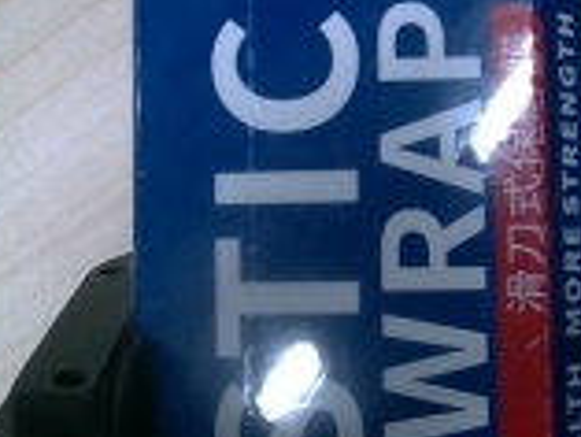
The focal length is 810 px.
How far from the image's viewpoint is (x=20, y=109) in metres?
0.172

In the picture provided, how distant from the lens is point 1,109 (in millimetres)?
172

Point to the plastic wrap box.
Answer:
(368,257)

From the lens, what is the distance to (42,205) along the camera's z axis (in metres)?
0.173

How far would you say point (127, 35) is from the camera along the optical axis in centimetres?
17.3
